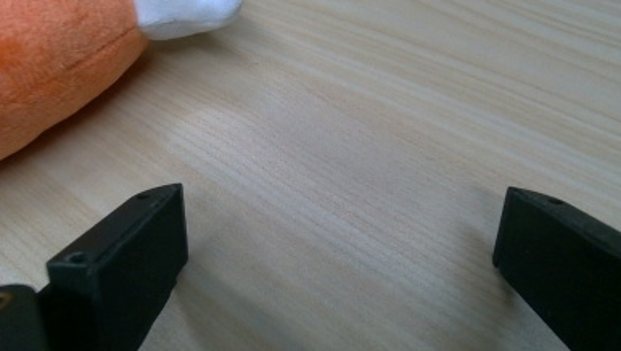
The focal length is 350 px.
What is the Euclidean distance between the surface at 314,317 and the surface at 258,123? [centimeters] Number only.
6.6

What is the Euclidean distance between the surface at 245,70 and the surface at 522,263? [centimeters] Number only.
10.8

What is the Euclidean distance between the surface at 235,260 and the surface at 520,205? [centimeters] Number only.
7.3

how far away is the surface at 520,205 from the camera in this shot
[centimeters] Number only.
7.7

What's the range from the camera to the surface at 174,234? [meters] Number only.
0.078

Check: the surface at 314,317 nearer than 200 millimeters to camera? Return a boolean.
True

